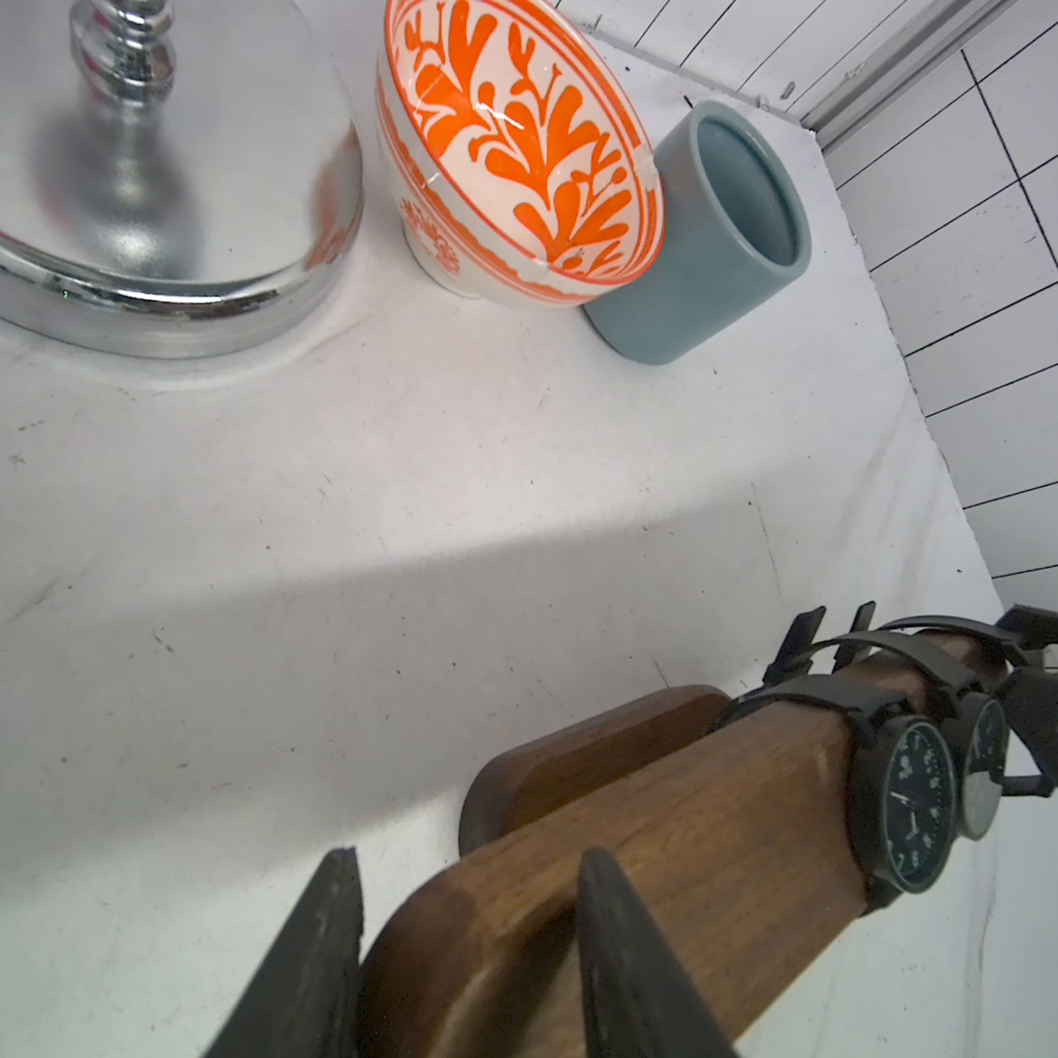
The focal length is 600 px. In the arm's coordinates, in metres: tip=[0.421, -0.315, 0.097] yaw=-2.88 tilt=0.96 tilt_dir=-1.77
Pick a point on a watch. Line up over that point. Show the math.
Watch: at (903, 762)
Going straight down, the gripper lands at: (439, 871)
Gap right in the image ≈ 0.115 m
Gap up in the image ≈ 0.016 m
Image right, in the arm's axes = (cos(yaw), sin(yaw)) = (cos(-2.88), sin(-2.88)) = (-0.966, -0.259)
Image up, in the arm's axes = (-sin(yaw), cos(yaw)) = (0.259, -0.966)
Move = gap right × image right + gap up × image up = 0.115 × (-0.966, -0.259) + 0.016 × (0.259, -0.966) = (-0.107, -0.045) m
Target = tip + move = (0.421, -0.315) + (-0.107, -0.045) = (0.314, -0.360) m
Length of the move = √((-0.107)² + (-0.045)²) = 0.116 m
Lined up before the move (within 0.02 m)? 0.116 ≥ 0.02, so no
